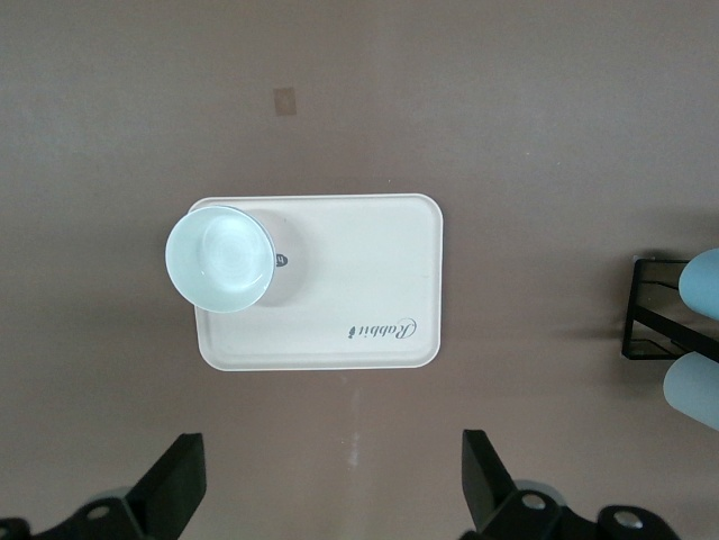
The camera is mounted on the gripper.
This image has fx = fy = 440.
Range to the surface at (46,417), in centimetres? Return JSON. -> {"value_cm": 58.5}
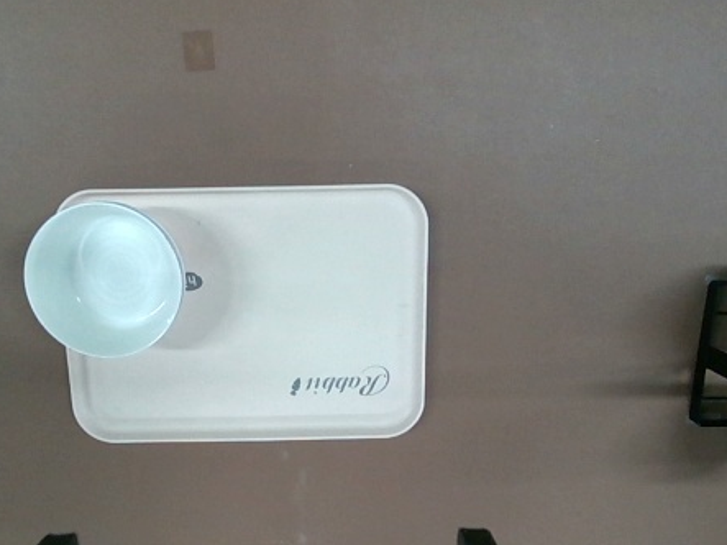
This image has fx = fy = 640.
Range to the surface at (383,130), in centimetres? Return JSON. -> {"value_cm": 52.3}
